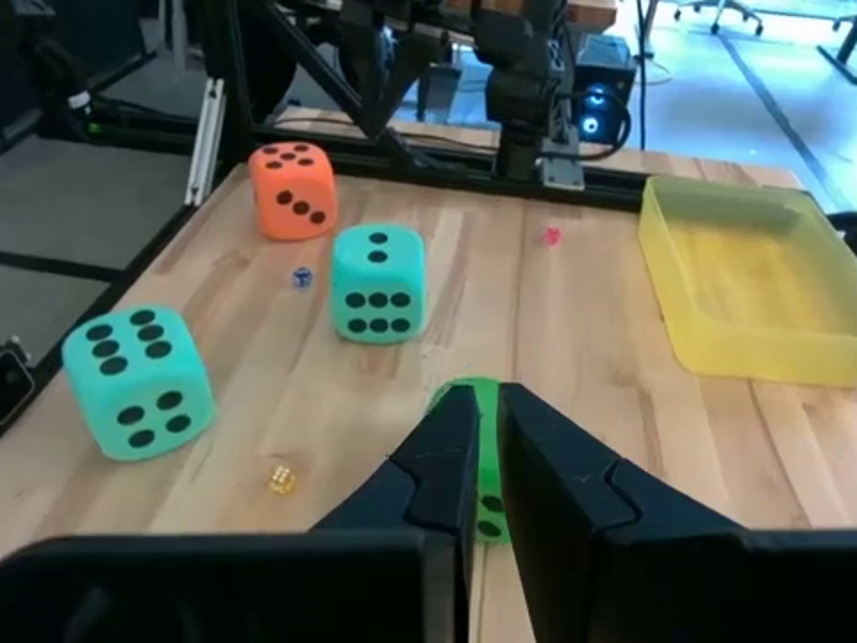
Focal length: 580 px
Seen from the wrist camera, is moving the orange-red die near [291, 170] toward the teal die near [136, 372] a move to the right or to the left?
left
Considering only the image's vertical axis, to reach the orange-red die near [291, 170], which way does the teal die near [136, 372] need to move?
up
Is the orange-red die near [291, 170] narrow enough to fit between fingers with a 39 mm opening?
no
